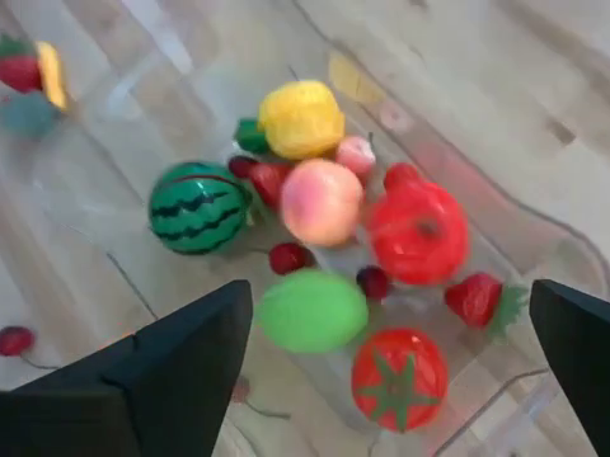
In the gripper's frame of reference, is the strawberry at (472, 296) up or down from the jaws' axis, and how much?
down: 0.062 metres
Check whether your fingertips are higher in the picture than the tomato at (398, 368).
yep
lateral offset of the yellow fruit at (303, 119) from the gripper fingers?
left: 0.049 metres
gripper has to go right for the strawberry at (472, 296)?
yep
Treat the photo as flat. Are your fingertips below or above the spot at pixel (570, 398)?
above
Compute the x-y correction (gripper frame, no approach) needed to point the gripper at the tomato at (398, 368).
right: 0.007 metres, down: 0.092 metres
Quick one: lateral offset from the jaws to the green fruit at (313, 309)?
left: 0.040 metres
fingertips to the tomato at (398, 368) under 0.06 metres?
nope
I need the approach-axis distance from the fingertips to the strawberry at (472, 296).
0.109 metres
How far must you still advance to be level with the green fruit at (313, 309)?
0.109 metres
